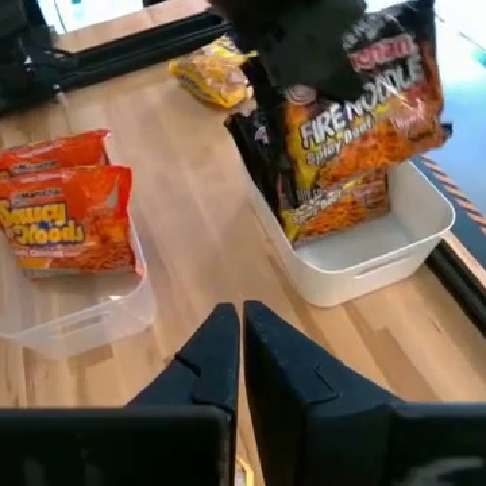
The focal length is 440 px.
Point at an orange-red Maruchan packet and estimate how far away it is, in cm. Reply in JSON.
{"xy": [61, 211], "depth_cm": 41.2}
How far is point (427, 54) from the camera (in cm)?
31.0
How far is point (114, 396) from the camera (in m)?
0.399
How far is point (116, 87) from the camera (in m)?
0.676
